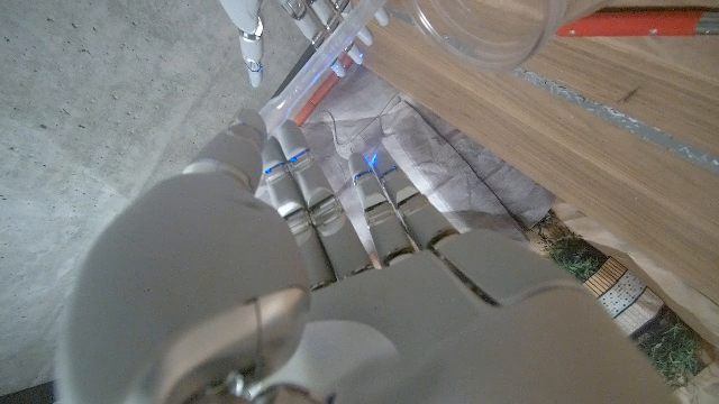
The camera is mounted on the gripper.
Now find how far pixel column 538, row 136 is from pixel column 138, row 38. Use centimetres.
80.5

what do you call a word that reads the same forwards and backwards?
a palindrome

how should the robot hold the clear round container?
gently, without squeezing hard

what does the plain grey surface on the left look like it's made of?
concrete

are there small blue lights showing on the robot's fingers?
yes, there are

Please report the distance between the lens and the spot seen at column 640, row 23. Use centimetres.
17.5

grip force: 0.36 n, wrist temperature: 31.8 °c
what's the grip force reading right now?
0.36 n

